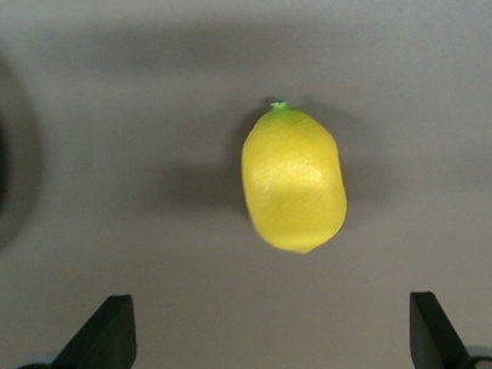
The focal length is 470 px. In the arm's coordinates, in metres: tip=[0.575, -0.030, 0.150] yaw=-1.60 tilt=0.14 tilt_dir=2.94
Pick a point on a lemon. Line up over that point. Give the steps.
Lemon: pixel (294, 180)
Spot straight below the gripper: (286, 193)
Offset right in the image ≈ 0.005 m
Offset up in the image ≈ 0.006 m
Image right, in the arm's axes = (cos(yaw), sin(yaw)) = (cos(-1.60), sin(-1.60)) = (-0.029, -1.000)
Image up, in the arm's axes = (-sin(yaw), cos(yaw)) = (1.000, -0.029)
Move = offset right × image right + offset up × image up = 0.005 × (-0.029, -1.000) + 0.006 × (1.000, -0.029) = (0.006, -0.005) m
Goal = tip + move = (0.575, -0.030) + (0.006, -0.005) = (0.581, -0.035) m
Distance to move = √(0.006² + (-0.005)²) = 0.008 m
Lined up before the move (within 0.02 m)? 0.008 < 0.02, so yes
